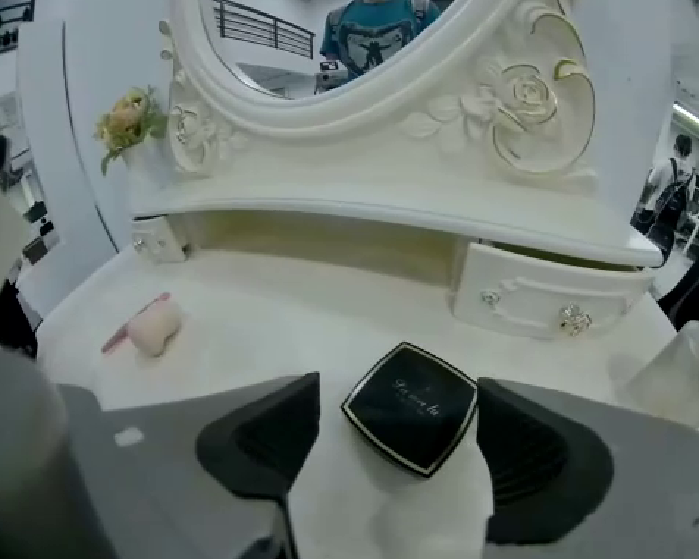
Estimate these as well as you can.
Operator: What's the distance to the spot at pixel (479, 286) from the camera position?
Robot: Approx. 143 millimetres.
Operator: distance from camera to the desk seen at (294, 300)?
Robot: Approx. 227 millimetres.
Operator: How far away from the viewer does the spot at pixel (323, 291) sit?
Robot: Approx. 232 millimetres.
Operator: Checking: how far is the spot at pixel (601, 311) from my camera right now?
Robot: Approx. 98 millimetres.
Operator: Range to the spot at pixel (218, 217)?
Robot: Approx. 357 millimetres.
